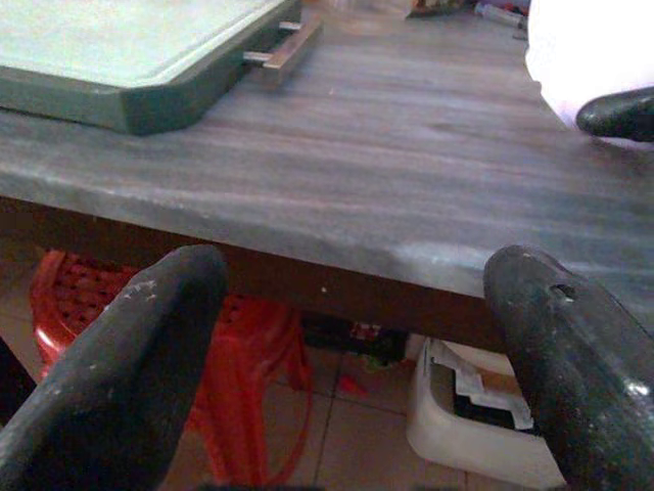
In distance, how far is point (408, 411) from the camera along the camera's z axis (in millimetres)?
827

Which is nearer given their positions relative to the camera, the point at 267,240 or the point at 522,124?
the point at 267,240

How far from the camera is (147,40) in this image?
0.774 feet

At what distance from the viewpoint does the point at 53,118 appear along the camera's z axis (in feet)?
0.653

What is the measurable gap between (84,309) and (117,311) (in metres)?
0.412

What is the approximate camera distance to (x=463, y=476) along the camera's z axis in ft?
2.592

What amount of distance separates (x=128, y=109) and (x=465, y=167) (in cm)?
16.3

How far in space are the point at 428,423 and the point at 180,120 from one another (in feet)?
2.220

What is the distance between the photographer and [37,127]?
192 mm

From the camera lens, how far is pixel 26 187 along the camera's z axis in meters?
0.172

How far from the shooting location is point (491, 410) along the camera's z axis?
25.06 inches

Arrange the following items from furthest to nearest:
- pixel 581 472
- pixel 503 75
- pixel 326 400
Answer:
pixel 326 400 → pixel 503 75 → pixel 581 472

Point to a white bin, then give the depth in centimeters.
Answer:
[461,408], 64.9 centimeters

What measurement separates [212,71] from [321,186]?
10.1 centimetres

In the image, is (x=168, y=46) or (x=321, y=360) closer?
(x=168, y=46)

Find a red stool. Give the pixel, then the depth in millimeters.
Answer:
(245, 349), 414 millimeters

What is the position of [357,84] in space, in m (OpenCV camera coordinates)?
(0.017, -0.109, 0.277)

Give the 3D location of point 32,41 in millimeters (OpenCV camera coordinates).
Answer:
(-159, -109, 217)

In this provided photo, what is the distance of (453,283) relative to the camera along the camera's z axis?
16.0 cm
